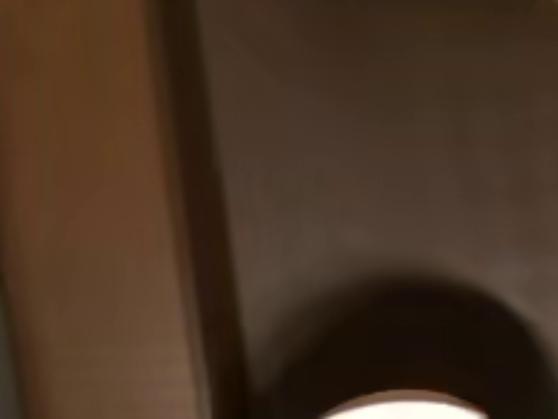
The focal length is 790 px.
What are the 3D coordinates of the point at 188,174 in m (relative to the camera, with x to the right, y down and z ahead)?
(-0.029, -0.012, 0.270)

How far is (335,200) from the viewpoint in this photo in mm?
264

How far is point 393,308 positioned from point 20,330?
126mm

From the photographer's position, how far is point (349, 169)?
10.34 inches

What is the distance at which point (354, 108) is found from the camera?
0.260 m

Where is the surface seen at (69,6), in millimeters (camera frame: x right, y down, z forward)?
(-70, -69, 271)

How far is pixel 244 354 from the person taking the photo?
0.896 ft

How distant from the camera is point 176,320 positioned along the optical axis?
276mm

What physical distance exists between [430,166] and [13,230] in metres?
0.142

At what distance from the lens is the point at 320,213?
0.871ft

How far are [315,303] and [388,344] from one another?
2.8cm

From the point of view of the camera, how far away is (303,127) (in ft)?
0.864

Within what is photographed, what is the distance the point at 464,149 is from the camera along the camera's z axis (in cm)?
25.7

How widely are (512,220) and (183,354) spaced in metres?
0.119

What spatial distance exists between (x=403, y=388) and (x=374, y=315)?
1.04 inches

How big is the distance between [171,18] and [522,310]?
152 mm

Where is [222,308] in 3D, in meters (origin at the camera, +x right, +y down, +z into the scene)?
(-0.018, 0.032, 0.273)

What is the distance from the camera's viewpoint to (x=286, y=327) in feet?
0.887
